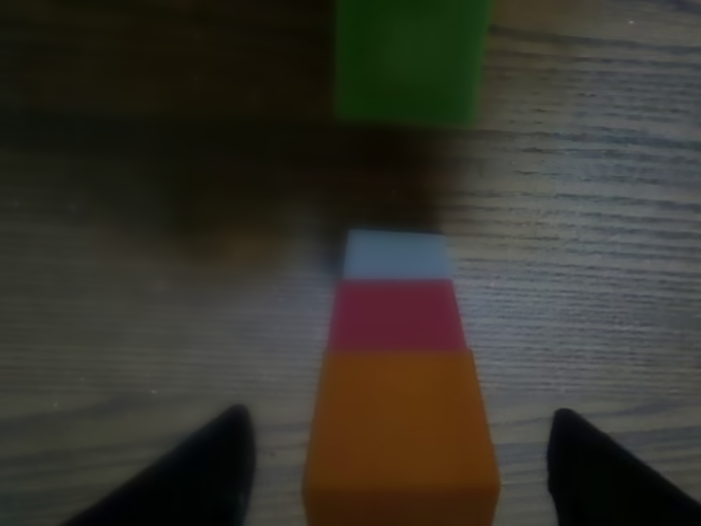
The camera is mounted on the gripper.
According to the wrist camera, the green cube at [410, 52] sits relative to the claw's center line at 2.7 inches up.
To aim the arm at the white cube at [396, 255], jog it 0.1 inches to the left and 0.8 inches up.
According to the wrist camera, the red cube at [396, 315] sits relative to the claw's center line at 0.9 inches up.
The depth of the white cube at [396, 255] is 4.7 inches.
